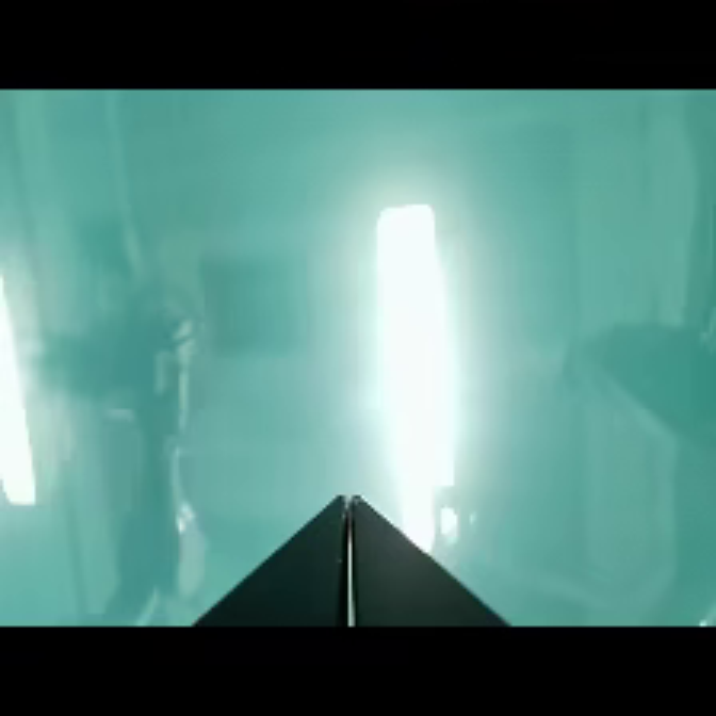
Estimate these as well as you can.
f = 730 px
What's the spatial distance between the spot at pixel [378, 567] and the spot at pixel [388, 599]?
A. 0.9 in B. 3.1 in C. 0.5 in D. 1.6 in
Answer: C. 0.5 in
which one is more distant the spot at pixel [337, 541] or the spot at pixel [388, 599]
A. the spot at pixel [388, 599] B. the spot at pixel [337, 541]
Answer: B. the spot at pixel [337, 541]
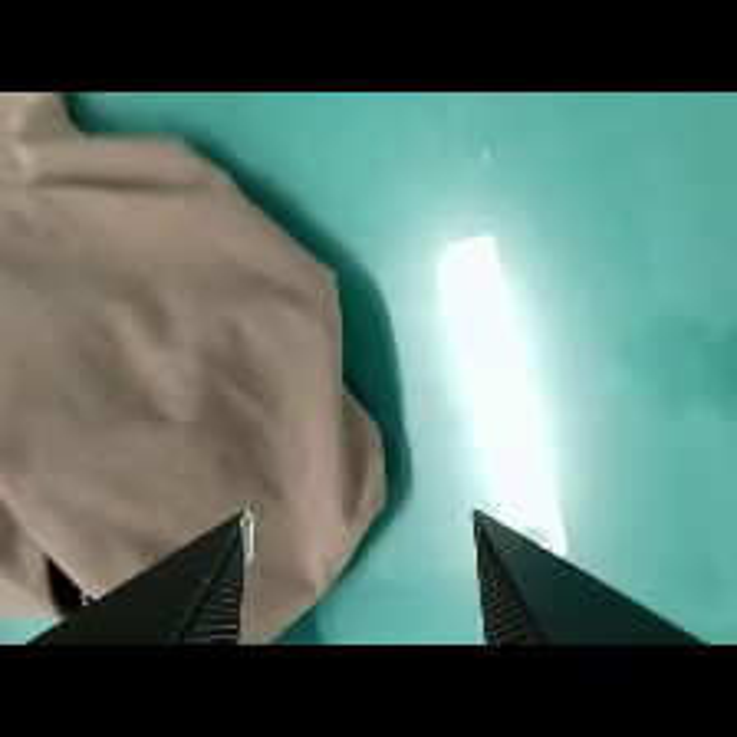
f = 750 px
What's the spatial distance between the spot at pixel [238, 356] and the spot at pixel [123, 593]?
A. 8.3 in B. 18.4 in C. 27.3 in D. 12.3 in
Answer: A. 8.3 in
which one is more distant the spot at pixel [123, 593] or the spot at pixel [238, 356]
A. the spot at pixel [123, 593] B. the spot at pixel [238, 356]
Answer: B. the spot at pixel [238, 356]
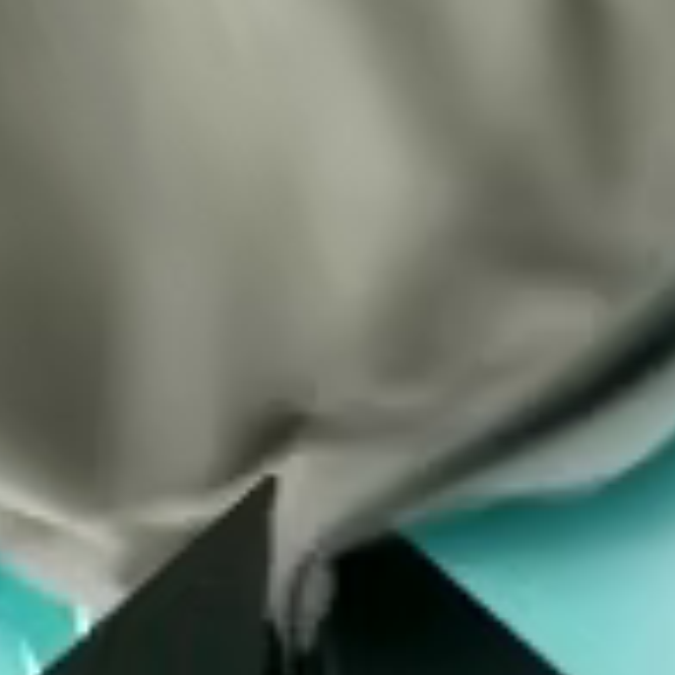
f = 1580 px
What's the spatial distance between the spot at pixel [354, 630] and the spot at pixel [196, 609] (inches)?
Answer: 0.5 in.
